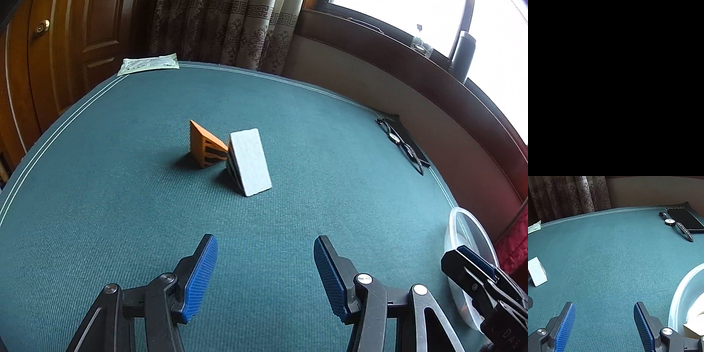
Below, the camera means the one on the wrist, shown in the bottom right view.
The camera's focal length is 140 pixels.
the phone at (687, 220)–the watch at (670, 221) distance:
0.06 m
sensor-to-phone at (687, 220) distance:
0.36 m
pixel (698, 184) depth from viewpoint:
0.39 m
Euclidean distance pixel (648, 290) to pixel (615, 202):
0.67 m
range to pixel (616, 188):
0.68 m
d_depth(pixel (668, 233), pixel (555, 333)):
0.26 m
